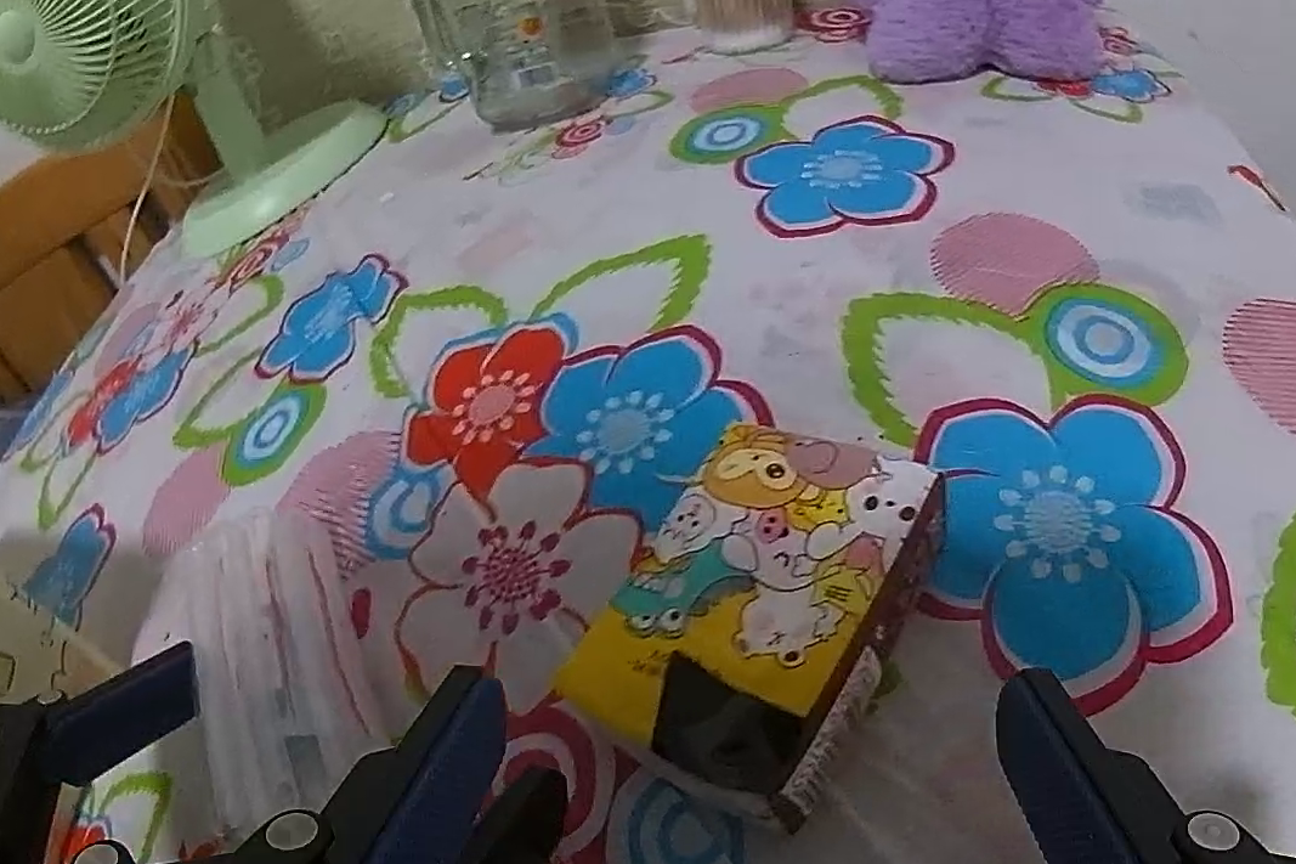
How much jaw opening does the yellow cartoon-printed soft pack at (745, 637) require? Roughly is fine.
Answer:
5 cm.
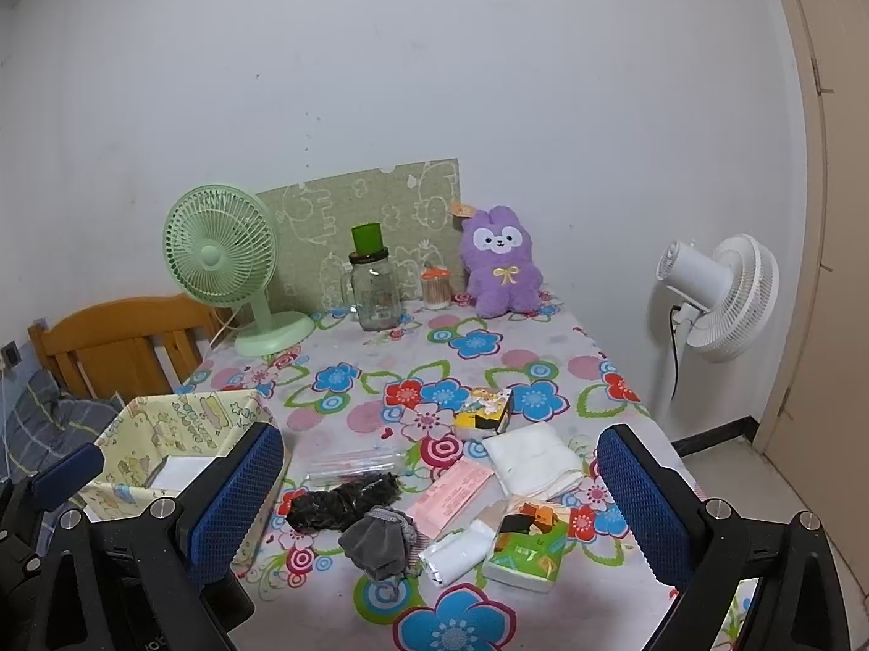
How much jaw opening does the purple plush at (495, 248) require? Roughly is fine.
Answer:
12 cm.
